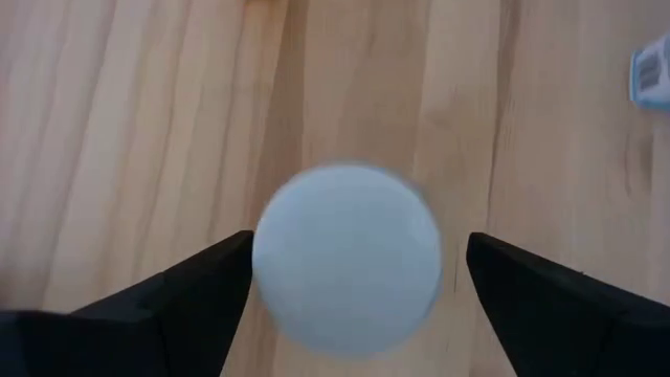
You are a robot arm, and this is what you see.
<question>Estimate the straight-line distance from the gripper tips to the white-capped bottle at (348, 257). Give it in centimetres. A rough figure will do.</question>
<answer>3cm.</answer>
